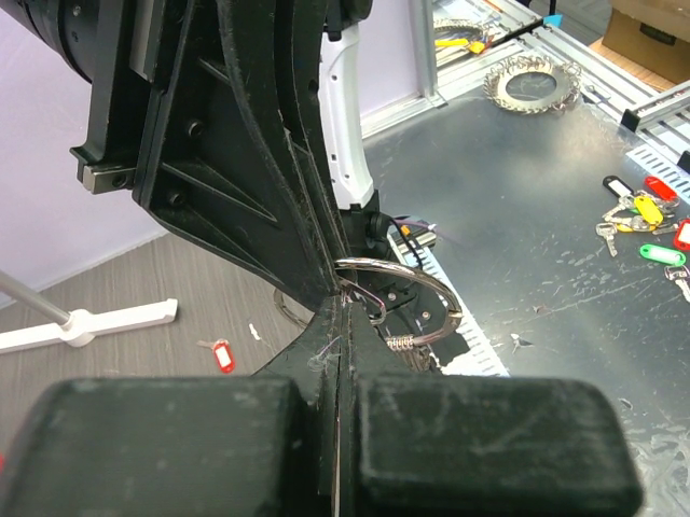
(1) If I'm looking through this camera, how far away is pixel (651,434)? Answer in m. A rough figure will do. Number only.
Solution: 0.44
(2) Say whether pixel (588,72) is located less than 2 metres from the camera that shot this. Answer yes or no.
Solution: yes
